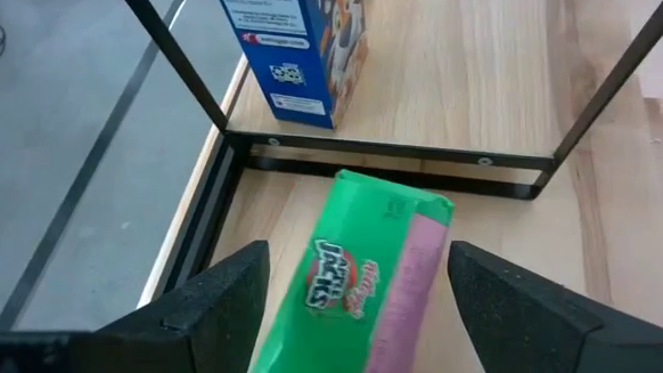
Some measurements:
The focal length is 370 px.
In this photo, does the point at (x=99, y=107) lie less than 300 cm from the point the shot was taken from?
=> Yes.
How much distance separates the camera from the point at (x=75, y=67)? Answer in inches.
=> Approx. 70 in.
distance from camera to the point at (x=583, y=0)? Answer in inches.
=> Approx. 12 in.
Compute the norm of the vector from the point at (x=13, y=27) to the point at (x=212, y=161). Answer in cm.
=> Approx. 259 cm.
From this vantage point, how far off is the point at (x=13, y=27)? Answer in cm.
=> Approx. 203 cm.
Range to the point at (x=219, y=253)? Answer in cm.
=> Approx. 25 cm.
